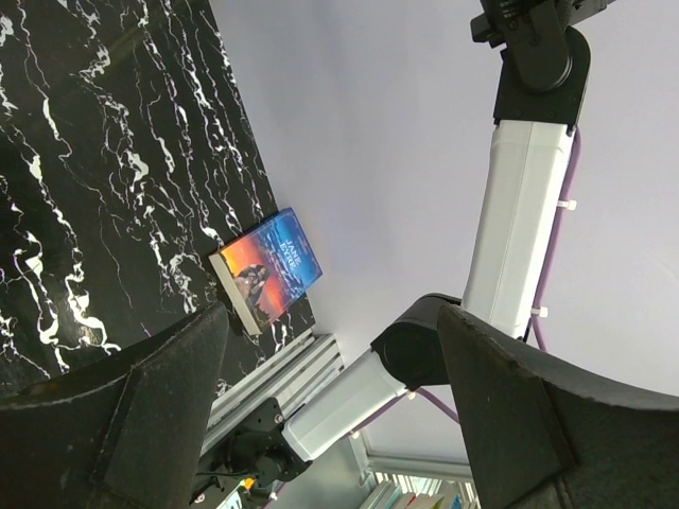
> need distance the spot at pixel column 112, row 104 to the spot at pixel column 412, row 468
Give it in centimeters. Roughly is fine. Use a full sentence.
The spot at pixel column 112, row 104 and the spot at pixel column 412, row 468 are 83 cm apart.
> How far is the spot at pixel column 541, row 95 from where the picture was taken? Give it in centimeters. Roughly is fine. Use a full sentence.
The scene depth at the spot at pixel column 541, row 95 is 30 cm.
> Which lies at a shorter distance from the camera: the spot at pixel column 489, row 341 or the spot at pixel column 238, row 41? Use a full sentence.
The nearer to the camera, of the spot at pixel column 489, row 341 and the spot at pixel column 238, row 41, is the spot at pixel column 489, row 341.
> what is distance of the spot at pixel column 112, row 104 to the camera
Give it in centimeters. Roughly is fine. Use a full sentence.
The scene depth at the spot at pixel column 112, row 104 is 55 cm.
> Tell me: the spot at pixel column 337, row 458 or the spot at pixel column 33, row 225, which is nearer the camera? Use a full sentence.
Measured from the camera, the closer of the spot at pixel column 337, row 458 and the spot at pixel column 33, row 225 is the spot at pixel column 33, row 225.
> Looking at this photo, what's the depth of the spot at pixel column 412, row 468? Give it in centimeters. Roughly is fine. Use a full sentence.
The spot at pixel column 412, row 468 sits 83 cm from the camera.
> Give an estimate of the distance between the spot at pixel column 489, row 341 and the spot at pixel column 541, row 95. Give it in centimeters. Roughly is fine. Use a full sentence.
Going straight from the spot at pixel column 489, row 341 to the spot at pixel column 541, row 95 covers 26 cm.
